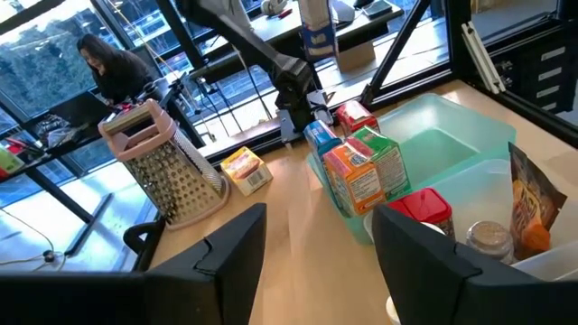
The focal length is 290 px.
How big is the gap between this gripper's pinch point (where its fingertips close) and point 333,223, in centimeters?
36.3

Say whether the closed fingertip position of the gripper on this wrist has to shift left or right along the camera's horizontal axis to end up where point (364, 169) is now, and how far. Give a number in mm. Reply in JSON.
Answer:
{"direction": "right", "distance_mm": 75}

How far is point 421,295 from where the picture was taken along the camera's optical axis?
0.239ft

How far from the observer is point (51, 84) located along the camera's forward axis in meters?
3.11

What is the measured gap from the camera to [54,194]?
2.46 m

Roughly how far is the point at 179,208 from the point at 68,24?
11.136ft

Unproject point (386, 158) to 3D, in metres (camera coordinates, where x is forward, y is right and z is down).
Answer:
(0.352, 0.114, -0.008)

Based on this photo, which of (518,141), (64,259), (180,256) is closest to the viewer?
(180,256)

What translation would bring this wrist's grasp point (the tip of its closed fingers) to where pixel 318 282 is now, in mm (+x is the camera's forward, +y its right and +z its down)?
(282, 26, 138)

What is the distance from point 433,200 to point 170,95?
2.03 meters

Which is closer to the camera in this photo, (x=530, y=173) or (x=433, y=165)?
(x=530, y=173)

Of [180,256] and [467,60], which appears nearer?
[180,256]

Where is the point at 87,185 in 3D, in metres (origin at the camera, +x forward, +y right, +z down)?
(3.561, -2.516, 0.247)

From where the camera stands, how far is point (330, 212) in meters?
0.48

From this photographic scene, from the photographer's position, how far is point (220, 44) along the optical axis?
1.11 meters

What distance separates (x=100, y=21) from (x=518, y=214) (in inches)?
145.36

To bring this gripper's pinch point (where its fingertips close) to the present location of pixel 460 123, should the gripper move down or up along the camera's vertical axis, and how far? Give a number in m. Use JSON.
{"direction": "up", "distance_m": 0.088}

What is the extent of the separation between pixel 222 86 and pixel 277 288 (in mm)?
969

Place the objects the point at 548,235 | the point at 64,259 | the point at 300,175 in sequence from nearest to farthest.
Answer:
the point at 548,235, the point at 300,175, the point at 64,259

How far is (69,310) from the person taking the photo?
0.120 ft

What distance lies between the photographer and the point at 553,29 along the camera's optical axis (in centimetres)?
60.6

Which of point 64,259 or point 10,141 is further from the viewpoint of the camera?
point 64,259

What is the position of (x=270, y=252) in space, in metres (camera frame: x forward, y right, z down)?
(0.466, -0.034, 0.139)

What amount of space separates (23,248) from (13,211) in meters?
1.20

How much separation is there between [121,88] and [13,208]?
116.28 inches

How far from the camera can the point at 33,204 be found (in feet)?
11.85

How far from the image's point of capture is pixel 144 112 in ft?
1.72
